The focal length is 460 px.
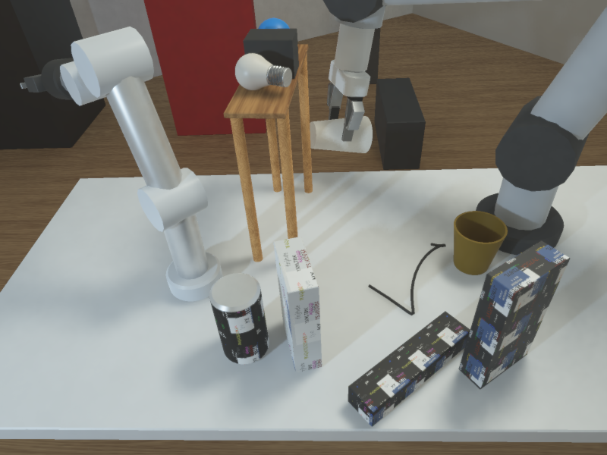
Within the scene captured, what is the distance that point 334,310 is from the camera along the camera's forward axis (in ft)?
2.34

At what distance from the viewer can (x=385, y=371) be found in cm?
58.7

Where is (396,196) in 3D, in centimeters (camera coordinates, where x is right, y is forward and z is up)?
(18.7, 93.0, 6.3)

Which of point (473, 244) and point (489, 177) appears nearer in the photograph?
point (473, 244)

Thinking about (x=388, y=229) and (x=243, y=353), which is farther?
(x=388, y=229)

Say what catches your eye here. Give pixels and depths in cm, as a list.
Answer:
- box (275, 46): 64.9 cm
- cup (334, 133): 90.6 cm

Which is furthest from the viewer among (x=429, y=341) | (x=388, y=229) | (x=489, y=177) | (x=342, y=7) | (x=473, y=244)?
(x=489, y=177)

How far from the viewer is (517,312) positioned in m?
0.52

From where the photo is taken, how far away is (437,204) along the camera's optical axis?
0.90 m

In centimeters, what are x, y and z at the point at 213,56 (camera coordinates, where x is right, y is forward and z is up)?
(-41.7, 214.5, 79.3)

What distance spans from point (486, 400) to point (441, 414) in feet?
0.21

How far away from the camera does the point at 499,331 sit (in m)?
0.53

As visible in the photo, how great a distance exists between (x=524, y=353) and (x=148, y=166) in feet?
1.85

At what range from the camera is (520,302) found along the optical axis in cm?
50.4

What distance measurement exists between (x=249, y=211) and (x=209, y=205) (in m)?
0.23

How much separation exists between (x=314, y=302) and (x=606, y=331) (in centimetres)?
43.8

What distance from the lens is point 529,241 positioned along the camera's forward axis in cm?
76.1

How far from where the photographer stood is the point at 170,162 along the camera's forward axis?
625 mm
